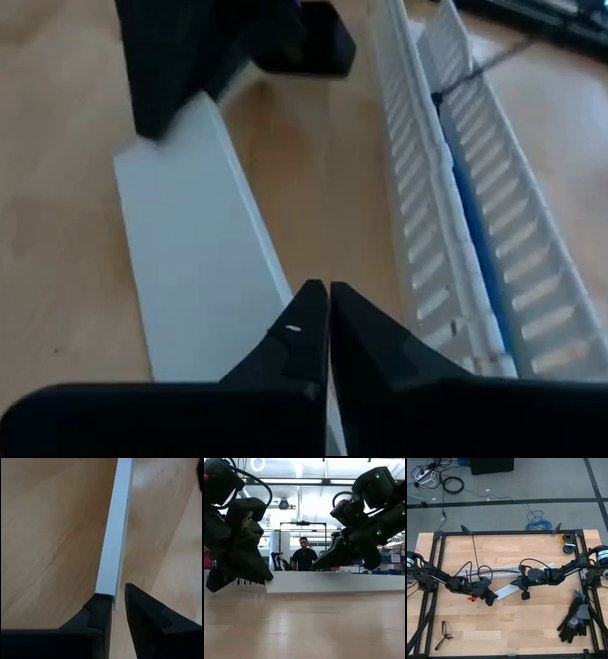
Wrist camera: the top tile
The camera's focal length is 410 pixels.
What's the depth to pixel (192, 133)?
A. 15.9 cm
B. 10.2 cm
A.
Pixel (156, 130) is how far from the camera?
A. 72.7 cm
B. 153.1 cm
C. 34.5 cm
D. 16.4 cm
D.
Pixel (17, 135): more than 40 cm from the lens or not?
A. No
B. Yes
A.
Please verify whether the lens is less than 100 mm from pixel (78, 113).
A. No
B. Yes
A.
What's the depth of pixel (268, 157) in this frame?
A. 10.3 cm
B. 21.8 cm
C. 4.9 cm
B.
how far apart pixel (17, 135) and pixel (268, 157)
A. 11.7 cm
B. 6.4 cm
A.
